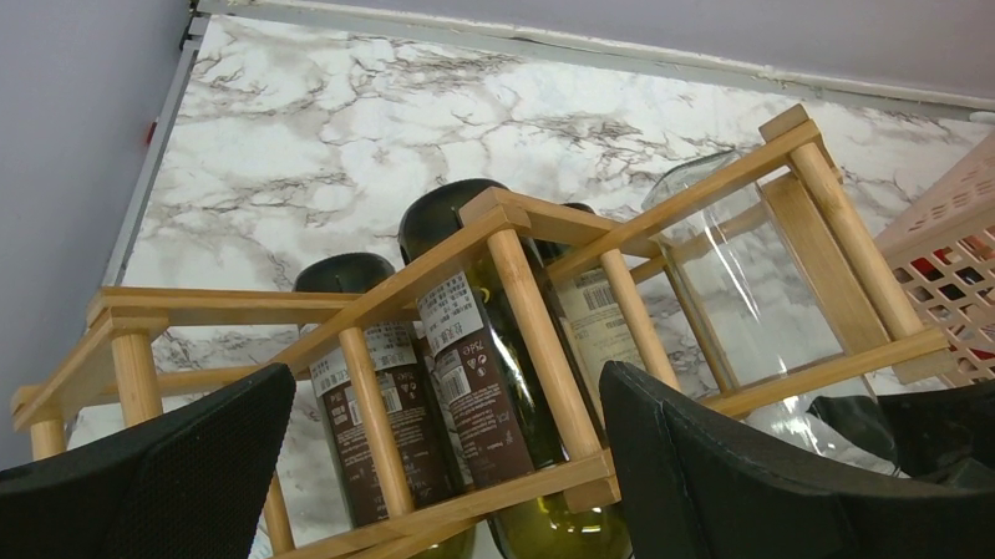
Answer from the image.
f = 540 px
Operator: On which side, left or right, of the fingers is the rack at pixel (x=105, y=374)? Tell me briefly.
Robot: Looks like left.
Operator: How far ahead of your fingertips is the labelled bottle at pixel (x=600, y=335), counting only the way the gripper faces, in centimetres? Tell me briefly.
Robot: 11.8 cm or so.
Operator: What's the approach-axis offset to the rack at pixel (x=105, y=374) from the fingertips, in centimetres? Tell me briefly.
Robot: About 3.8 cm.
